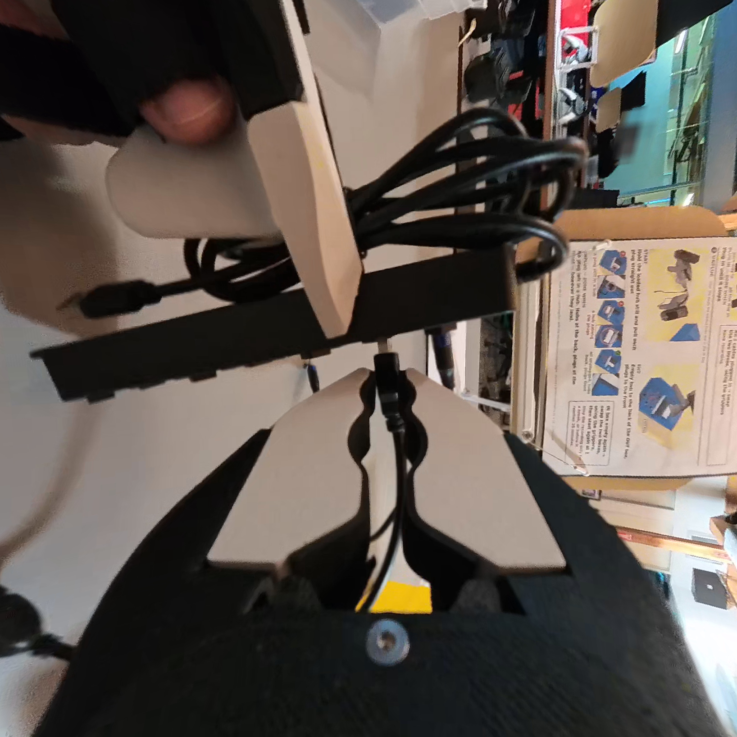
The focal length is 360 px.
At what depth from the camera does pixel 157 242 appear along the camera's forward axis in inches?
8.06

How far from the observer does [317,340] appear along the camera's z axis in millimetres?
118

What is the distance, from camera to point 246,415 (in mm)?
253

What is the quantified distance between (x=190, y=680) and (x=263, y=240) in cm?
10.5

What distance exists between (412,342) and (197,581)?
0.429 m

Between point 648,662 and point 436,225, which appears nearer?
point 648,662

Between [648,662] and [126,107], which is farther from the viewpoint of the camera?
[126,107]

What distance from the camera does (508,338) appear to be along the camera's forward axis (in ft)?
13.164

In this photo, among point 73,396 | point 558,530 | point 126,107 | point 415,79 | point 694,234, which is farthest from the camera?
point 415,79

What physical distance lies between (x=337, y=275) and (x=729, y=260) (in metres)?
0.529

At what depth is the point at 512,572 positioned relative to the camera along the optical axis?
0.198 feet

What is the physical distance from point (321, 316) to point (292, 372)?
191 millimetres

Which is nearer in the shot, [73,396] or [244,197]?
[244,197]

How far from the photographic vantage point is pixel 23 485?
0.158 metres

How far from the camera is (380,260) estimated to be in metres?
0.395

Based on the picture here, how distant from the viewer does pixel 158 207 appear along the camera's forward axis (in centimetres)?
9.8

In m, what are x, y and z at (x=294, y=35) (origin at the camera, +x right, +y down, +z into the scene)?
(-0.016, -0.072, 0.086)

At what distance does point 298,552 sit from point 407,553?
0.026m

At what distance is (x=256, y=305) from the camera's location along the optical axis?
11.9cm

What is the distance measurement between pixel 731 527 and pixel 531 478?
6.748 meters

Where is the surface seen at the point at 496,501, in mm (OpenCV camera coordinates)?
(27, 28, 74)

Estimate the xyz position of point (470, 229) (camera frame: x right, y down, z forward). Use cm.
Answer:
(2.8, -3.8, 10.1)

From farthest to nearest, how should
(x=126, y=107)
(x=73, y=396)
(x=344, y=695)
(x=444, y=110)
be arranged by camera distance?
(x=444, y=110)
(x=73, y=396)
(x=126, y=107)
(x=344, y=695)
